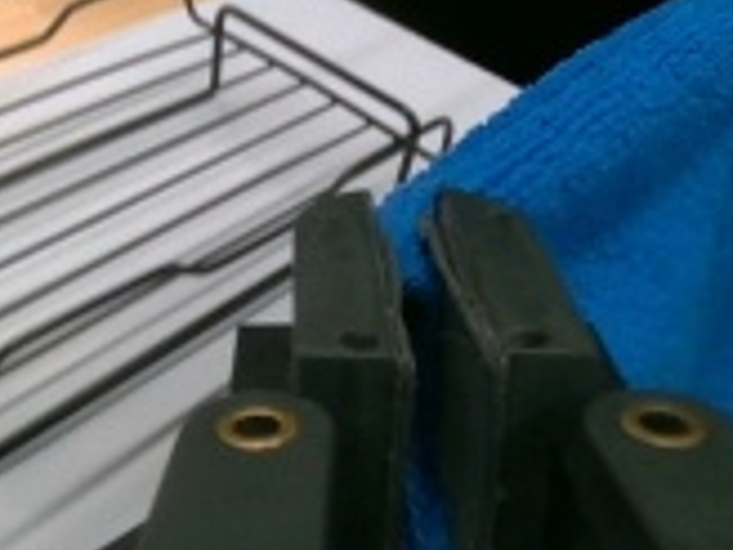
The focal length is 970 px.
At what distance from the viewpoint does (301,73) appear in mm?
442

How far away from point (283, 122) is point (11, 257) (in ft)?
0.457

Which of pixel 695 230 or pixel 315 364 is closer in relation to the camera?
pixel 315 364

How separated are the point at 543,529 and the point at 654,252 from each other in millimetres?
98

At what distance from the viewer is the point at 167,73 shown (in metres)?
0.437

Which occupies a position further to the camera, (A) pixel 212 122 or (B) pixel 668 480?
(A) pixel 212 122

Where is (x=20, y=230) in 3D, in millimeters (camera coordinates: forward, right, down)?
(344, -126, -16)

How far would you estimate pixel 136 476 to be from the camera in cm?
27.5

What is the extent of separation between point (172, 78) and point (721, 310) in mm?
317

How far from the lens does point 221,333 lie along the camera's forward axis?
32.2cm

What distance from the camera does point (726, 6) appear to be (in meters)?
0.171

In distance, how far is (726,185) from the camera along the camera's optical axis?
0.169 metres

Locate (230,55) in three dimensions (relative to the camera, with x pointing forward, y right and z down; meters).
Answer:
(0.460, -0.066, -0.106)

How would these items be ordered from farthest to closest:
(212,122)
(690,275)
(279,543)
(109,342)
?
1. (212,122)
2. (109,342)
3. (690,275)
4. (279,543)

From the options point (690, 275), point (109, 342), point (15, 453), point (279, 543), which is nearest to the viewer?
point (279, 543)

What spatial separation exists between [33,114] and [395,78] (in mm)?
172

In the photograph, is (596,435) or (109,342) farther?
(109,342)

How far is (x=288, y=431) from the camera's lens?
0.192 feet

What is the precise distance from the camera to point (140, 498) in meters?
0.271

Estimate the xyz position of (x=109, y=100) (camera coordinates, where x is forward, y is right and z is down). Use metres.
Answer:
(0.416, -0.113, -0.077)

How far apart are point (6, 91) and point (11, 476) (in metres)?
0.202

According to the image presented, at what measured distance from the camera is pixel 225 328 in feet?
1.066

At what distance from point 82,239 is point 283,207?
79mm
